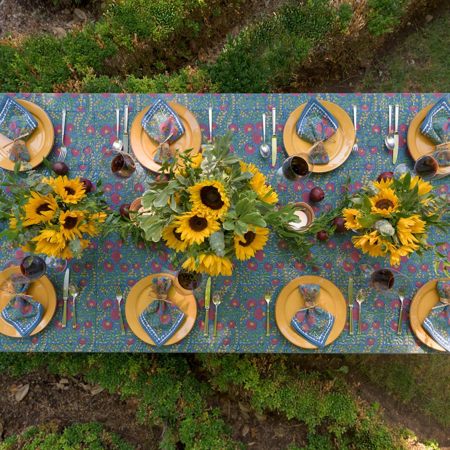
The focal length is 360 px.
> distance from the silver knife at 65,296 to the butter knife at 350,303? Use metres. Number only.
1.112
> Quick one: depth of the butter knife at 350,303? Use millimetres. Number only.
1414
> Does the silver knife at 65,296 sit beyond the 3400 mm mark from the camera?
No
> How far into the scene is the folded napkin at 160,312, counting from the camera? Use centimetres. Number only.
139.1
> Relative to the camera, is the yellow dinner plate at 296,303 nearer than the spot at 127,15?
Yes
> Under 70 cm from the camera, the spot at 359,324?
No
